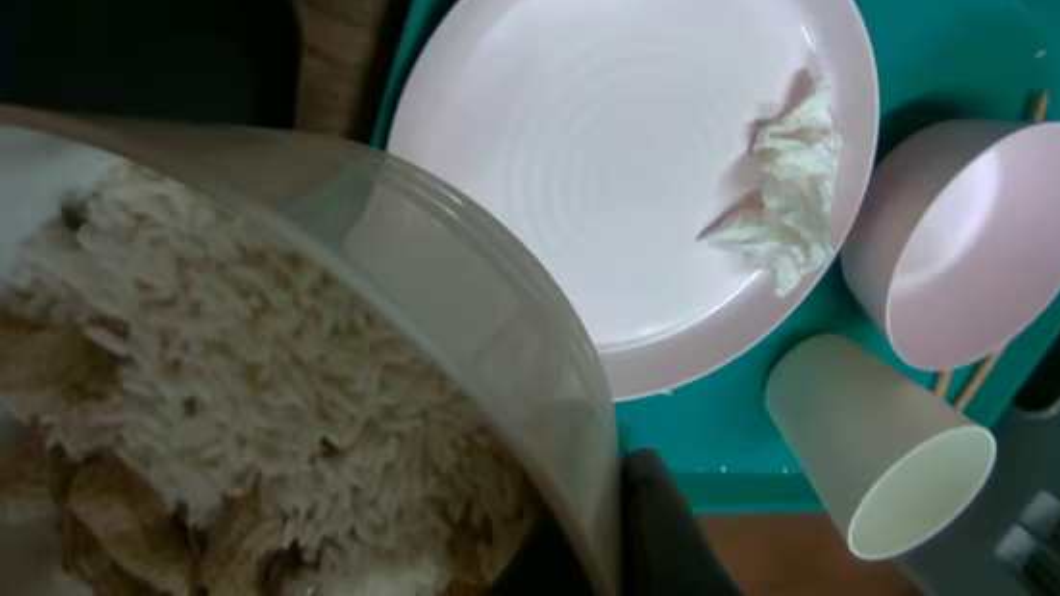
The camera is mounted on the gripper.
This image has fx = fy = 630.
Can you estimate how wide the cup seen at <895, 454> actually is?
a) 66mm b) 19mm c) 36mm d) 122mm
a)
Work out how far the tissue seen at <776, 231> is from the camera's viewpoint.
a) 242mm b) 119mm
a)
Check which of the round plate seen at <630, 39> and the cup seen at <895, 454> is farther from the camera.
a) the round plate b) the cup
b)
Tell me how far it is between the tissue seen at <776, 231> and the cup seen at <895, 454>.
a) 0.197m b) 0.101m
b)
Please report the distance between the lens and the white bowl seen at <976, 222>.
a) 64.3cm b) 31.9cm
b)
